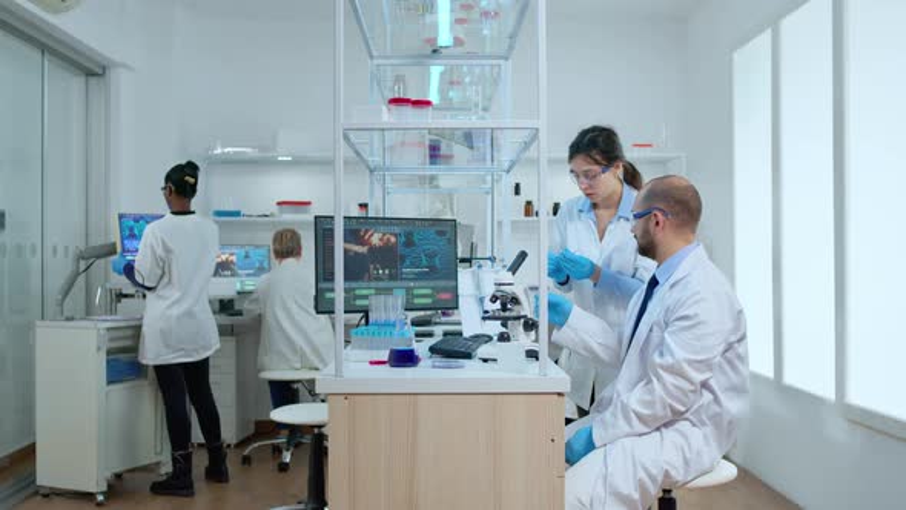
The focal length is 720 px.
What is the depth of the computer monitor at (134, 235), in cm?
371.9
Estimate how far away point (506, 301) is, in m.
2.381
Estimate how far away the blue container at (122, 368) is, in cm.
348.2
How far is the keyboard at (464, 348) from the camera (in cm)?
192.2
